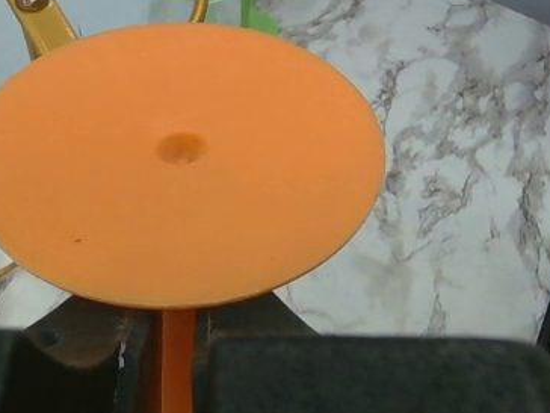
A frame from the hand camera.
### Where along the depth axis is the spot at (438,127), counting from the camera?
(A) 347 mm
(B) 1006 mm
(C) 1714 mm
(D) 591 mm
D

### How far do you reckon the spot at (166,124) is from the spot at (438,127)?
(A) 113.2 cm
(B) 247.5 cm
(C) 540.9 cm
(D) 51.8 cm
D

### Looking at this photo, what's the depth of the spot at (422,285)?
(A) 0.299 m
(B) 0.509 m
B

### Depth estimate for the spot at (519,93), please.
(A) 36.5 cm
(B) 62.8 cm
B

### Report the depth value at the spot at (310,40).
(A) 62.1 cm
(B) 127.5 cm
A

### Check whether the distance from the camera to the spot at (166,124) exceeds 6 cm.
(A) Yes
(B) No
A

